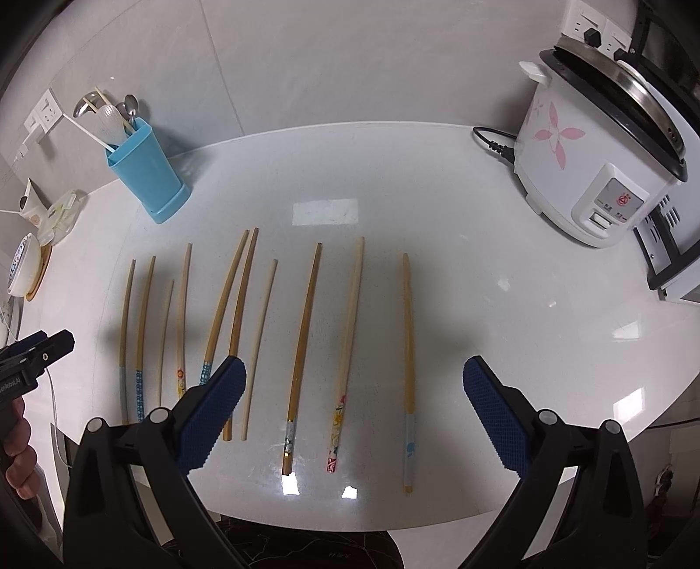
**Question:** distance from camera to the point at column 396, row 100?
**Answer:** 35.9 centimeters

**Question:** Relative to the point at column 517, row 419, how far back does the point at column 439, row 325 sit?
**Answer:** 19.2 centimeters

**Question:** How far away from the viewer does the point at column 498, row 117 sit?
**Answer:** 36.6 centimeters

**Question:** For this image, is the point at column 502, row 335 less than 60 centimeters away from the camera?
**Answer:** yes

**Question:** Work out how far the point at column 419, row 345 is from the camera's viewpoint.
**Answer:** 24.9 centimeters

